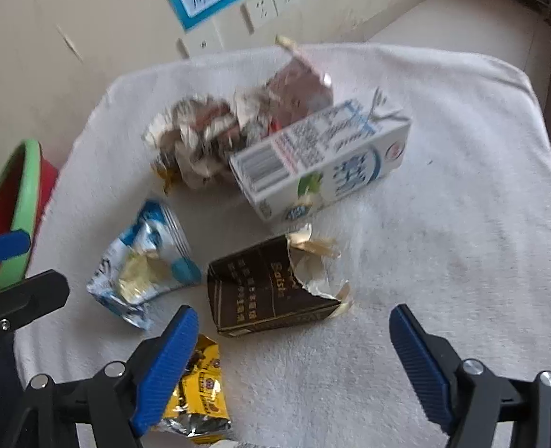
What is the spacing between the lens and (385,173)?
7.96 inches

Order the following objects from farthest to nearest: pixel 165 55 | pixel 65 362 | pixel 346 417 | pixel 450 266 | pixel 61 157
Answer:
pixel 165 55 → pixel 61 157 → pixel 65 362 → pixel 450 266 → pixel 346 417

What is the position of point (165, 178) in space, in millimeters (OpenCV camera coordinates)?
(-92, -39, 232)

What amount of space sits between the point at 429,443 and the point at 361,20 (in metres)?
1.139

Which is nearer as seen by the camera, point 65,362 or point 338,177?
point 338,177

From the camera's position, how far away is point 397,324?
10.1 cm

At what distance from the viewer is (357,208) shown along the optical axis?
0.197 meters

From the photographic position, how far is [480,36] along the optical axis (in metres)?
0.853

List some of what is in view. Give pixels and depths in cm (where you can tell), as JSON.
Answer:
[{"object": "torn box", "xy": [268, 290], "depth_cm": 16.8}, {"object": "tabletop", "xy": [463, 242], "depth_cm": 17.0}, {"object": "cloth", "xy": [463, 266], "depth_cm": 16.4}, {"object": "bin", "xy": [11, 214]}, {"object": "milk carton", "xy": [325, 161], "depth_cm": 15.6}]

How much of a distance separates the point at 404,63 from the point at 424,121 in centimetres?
8.0

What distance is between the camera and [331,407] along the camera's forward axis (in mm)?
150

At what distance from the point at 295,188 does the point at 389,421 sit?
152 millimetres

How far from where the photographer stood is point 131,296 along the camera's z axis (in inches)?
7.00

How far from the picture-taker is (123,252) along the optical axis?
188mm

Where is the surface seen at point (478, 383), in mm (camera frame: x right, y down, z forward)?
(55, 44, 57)

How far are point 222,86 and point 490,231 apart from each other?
280 mm

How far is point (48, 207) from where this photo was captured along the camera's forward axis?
0.273 metres
